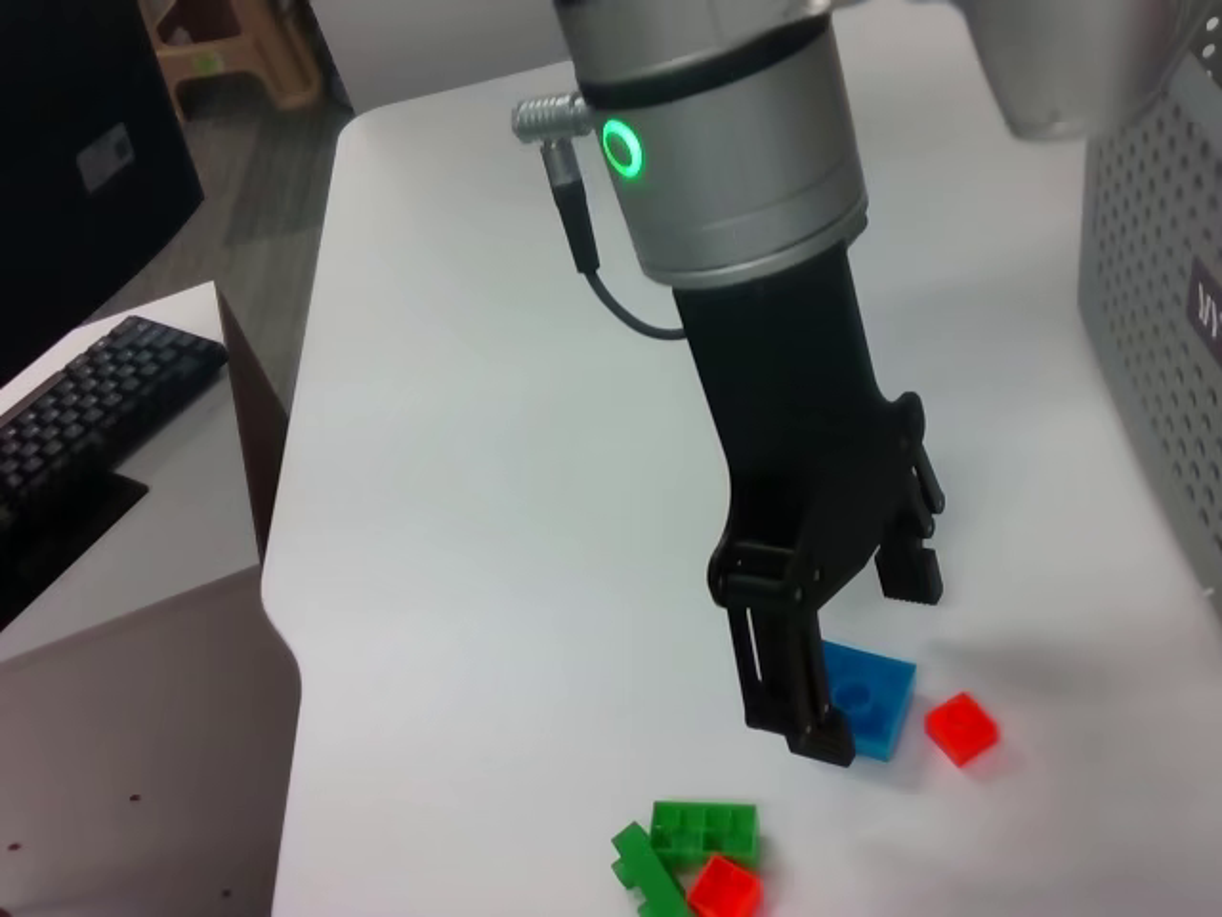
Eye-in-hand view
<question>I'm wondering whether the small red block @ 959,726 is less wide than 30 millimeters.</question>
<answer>Yes.</answer>
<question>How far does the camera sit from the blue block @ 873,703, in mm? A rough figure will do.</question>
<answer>In camera coordinates, the blue block @ 873,703 has a depth of 363 millimeters.</answer>
